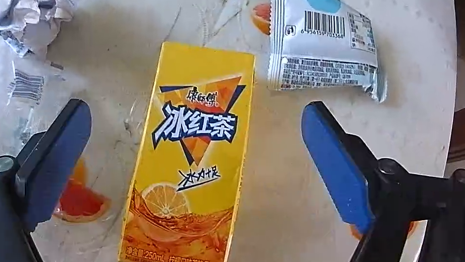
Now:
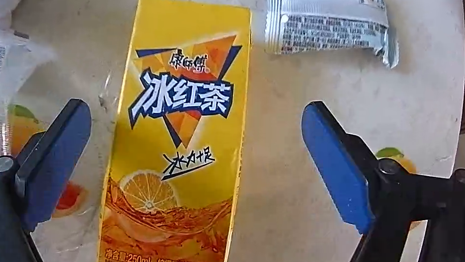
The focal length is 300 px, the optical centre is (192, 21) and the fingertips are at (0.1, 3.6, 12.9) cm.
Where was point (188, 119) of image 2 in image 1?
[200, 143]
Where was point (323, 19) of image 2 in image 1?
[318, 61]
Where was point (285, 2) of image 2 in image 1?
[285, 47]
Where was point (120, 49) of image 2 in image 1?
[144, 83]
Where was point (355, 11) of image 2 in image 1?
[346, 55]
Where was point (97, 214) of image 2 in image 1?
[119, 219]
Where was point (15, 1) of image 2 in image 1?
[52, 36]
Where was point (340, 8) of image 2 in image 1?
[333, 52]
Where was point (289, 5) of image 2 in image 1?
[288, 49]
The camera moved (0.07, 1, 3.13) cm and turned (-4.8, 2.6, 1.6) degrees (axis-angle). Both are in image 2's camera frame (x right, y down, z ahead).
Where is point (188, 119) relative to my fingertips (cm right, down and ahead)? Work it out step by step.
Same point in image 1: (200, 143)
Lens distortion: small
Corrected for the turn = (200, 143) rotated by (4.8, -2.6, -1.6) degrees = (189, 114)
Disparity in y = 114 - 119 = -5 px, too small to triangulate
Estimated depth ~ 12.1 cm
Right of the camera ~ -0.2 cm
Down from the camera ~ 4.1 cm
From the fingertips = (right, down, depth) - fingertips = (-0.2, 4.1, 12.1) - (0.1, 3.6, 12.9) = (-0.3, 0.5, -0.8) cm
If I closed now, would that point be between the fingertips? yes
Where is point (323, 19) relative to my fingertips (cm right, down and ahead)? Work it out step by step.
Same point in image 1: (318, 61)
Lens distortion: small
Corrected for the turn = (318, 61) rotated by (4.8, -2.6, -1.6) degrees = (302, 32)
Disparity in x = 302 - 323 = -21 px
Pixels from centre = 302 - 192 = 110 px
Depth = (focal length * move right - pixels from centre * move ahead) / disparity = (300 * 0.07 - 110 * 3.13) / (-21) = (21 - 344.3) / (-21) = -323.3 / (-21) = 15.4 cm
Right of the camera ~ 7.2 cm
Down from the camera ~ -0.2 cm
From the fingertips = (right, down, depth) - fingertips = (7.2, -0.2, 15.4) - (0.1, 3.6, 12.9) = (7.1, -3.8, 2.5) cm
If I closed now, would that point be between the fingertips? no
